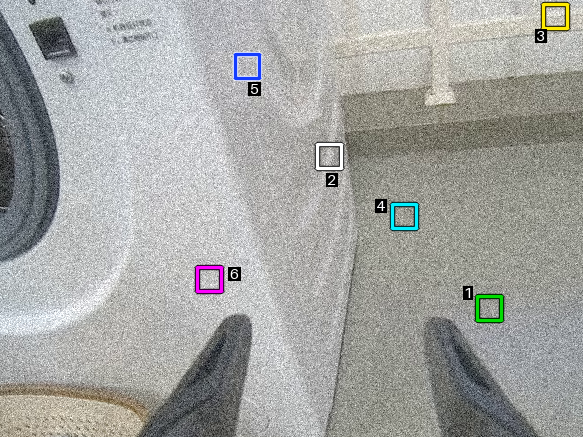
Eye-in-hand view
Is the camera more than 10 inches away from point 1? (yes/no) Yes
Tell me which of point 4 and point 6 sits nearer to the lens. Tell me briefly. The closer one is point 6.
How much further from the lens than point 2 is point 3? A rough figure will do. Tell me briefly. 13 inches behind.
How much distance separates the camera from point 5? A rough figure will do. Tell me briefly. Roughly 12 inches from the viewpoint.
